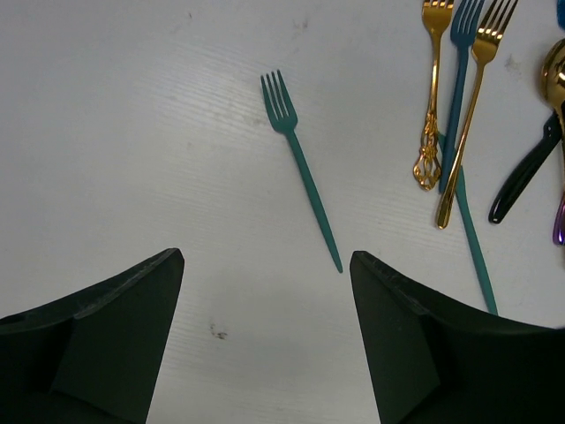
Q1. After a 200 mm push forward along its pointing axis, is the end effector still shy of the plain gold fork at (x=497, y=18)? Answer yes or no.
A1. Yes.

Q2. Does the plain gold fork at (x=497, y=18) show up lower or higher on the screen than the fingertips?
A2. Higher.

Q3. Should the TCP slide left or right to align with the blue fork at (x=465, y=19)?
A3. Right.

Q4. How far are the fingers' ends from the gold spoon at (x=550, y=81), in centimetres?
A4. 31.7 cm.

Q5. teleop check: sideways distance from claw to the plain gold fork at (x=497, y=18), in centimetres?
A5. 19.7 cm to the right.

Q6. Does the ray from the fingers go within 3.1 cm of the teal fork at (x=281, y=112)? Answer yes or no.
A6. No.

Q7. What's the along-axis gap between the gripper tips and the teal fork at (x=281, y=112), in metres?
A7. 0.171 m.

